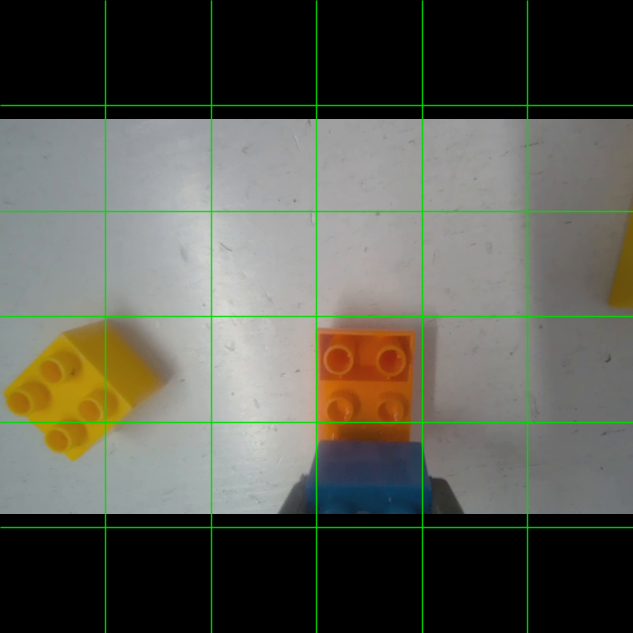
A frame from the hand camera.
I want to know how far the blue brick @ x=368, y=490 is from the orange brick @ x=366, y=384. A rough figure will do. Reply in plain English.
Around 0.03 m, point to point.
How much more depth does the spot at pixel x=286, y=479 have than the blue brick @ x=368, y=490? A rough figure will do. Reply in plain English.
That's about 0.06 m.
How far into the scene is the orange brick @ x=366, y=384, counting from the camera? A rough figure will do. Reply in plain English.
0.10 m.
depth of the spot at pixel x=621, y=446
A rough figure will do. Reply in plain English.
Somewhere near 0.12 m.
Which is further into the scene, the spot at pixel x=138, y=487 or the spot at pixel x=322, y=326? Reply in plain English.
Probably the spot at pixel x=138, y=487.
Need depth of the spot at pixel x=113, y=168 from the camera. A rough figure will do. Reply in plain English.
Roughly 0.11 m from the viewpoint.
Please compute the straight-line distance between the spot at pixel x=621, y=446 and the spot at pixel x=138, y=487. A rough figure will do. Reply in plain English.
Best guess: 0.19 m.
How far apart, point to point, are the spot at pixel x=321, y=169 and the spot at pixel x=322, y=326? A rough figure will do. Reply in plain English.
Close to 0.05 m.
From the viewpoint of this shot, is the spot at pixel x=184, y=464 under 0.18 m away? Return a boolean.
true
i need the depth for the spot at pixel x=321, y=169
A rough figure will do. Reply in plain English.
Looks like 0.11 m.
